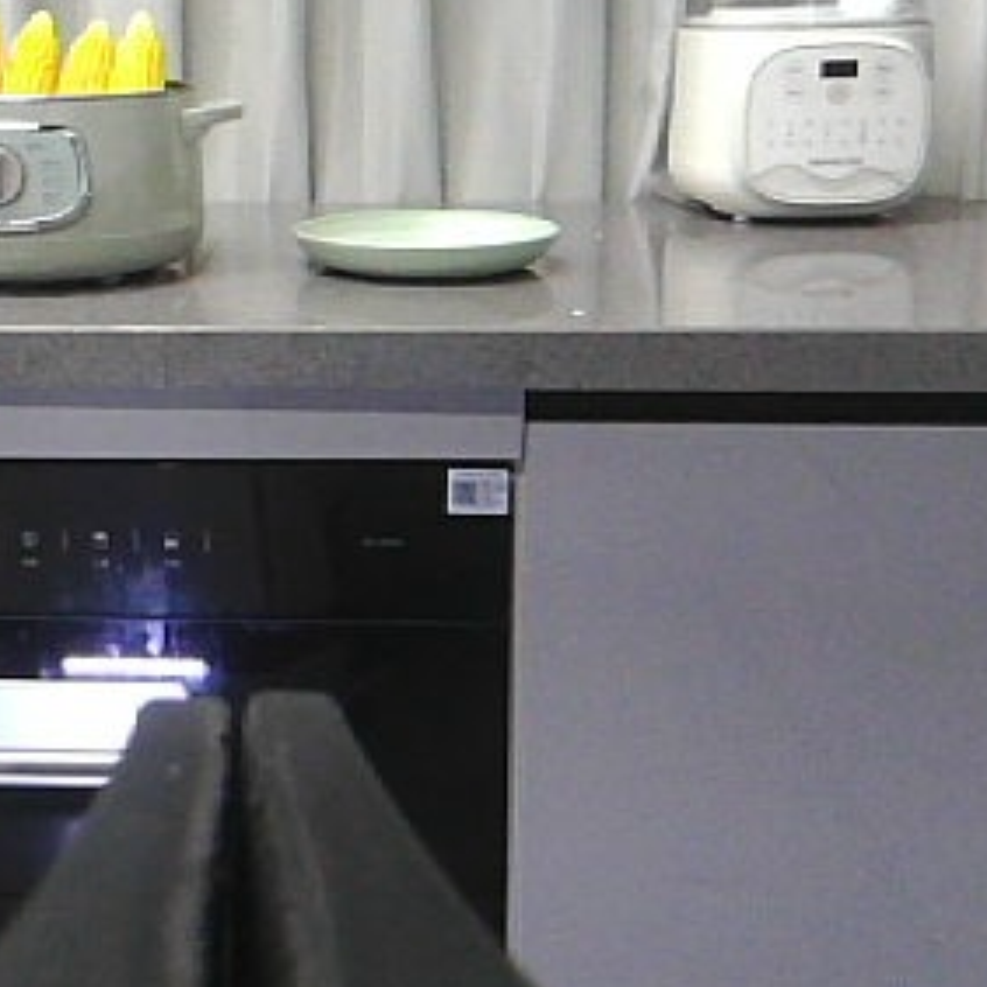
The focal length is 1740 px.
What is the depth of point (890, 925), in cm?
115.0
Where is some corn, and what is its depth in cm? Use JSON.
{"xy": [89, 57], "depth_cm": 132.5}
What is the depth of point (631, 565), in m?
1.101
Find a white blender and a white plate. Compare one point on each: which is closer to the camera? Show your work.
White blender: at (806, 40), depth: about 142.1 cm
White plate: at (432, 253), depth: about 120.0 cm
Depths: 120.0 < 142.1
Closer to the camera: white plate
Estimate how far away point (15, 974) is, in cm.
8.2
